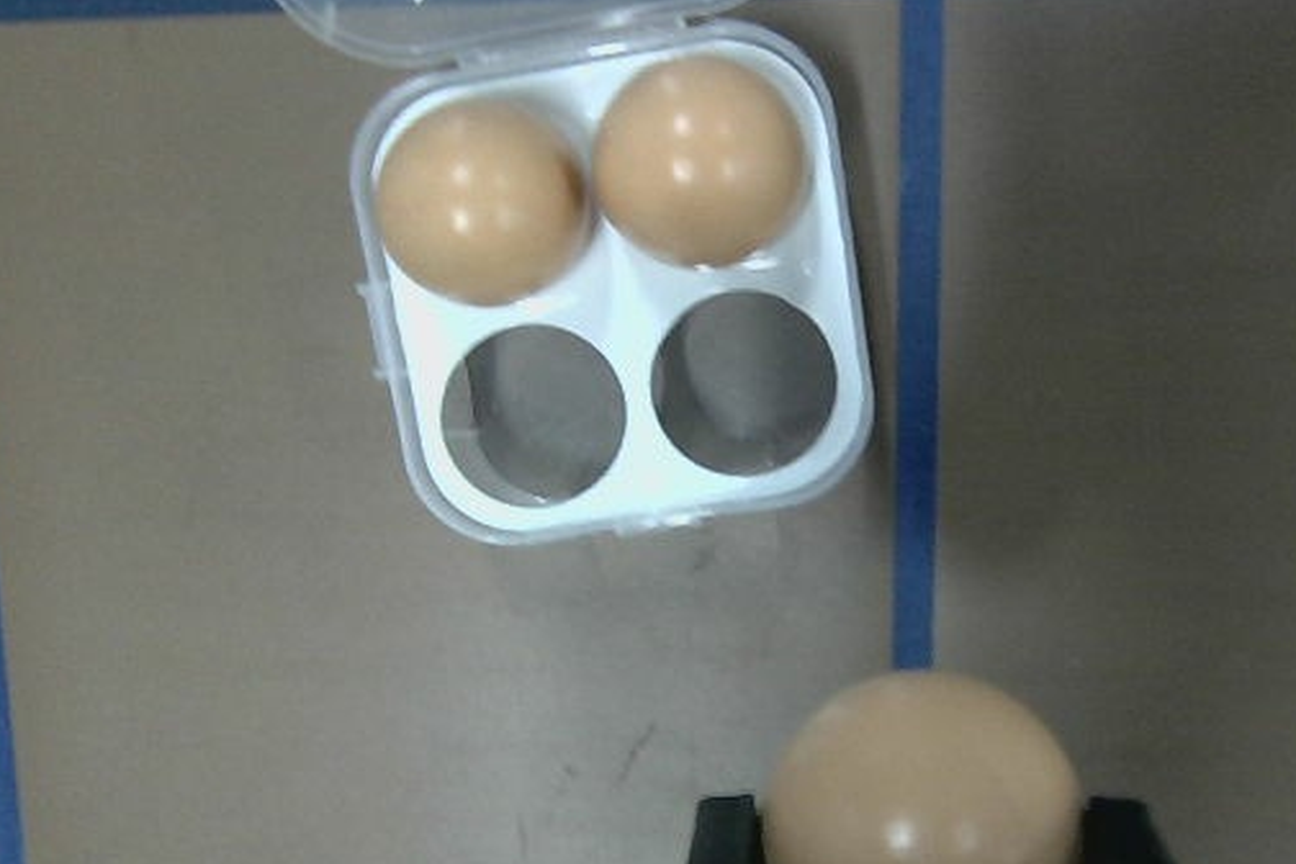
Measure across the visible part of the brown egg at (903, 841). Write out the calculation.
Real span: about 3.7 cm
Opposite edges: (765, 829), (1078, 857)
Span in pixels = sqrt((1078 - 765)^2 + (857 - 829)^2) = 314 px
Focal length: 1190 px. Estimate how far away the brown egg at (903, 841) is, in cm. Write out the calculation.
Depth = focal length * real span / span in pixels = 1190 * 3.7 / 314 = 14.0 cm
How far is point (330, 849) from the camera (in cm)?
30.7
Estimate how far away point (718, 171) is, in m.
0.22
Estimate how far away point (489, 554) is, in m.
0.29
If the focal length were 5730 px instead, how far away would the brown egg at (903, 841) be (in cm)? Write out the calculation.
Depth = focal length * real span / span in pixels = 5730 * 3.7 / 314 = 67.5 cm
